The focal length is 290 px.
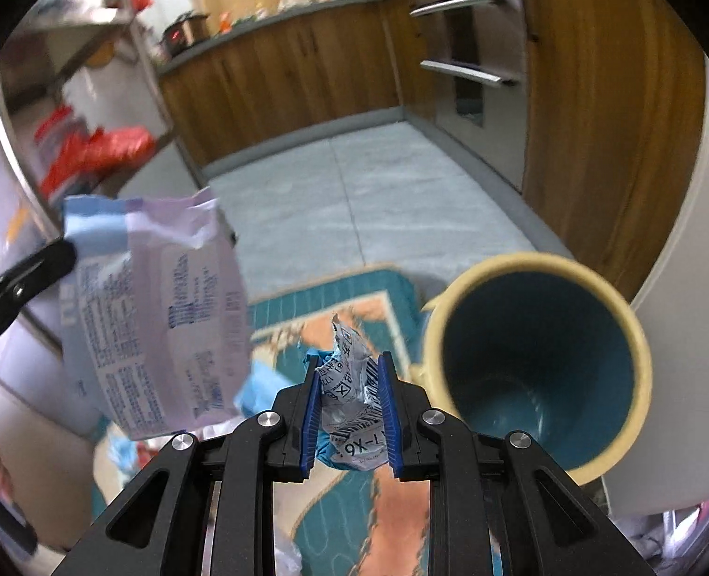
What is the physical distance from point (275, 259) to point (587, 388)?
2.619 ft

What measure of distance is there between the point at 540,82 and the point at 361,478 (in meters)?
0.693

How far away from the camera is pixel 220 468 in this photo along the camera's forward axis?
0.209ft

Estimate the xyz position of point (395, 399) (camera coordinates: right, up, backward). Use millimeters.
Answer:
(13, -37, -89)

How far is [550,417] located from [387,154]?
1.133 meters

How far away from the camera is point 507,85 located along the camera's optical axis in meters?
0.455

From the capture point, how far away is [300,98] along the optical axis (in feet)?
4.091

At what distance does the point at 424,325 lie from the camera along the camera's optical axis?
10.71 inches

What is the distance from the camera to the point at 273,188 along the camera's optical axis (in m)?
1.149

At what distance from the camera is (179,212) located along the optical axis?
0.140 meters

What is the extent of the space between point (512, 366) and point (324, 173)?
1026 mm

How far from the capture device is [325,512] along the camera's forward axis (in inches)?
7.70

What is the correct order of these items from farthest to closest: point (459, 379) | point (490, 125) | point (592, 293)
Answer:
1. point (490, 125)
2. point (459, 379)
3. point (592, 293)

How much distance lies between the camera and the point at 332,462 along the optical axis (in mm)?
116

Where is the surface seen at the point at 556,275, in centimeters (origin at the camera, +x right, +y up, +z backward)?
(24.0, 1.6, -28.0)

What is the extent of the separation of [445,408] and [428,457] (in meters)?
0.161

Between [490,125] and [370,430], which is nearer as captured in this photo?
[370,430]

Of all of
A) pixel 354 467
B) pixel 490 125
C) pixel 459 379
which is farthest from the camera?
pixel 490 125

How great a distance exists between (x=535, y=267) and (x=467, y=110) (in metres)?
0.690

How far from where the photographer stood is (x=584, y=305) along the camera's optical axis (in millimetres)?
265

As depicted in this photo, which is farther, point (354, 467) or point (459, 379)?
point (459, 379)

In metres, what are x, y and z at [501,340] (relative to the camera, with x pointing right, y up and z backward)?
(0.212, -0.074, -0.372)

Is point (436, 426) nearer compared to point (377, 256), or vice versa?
point (436, 426)
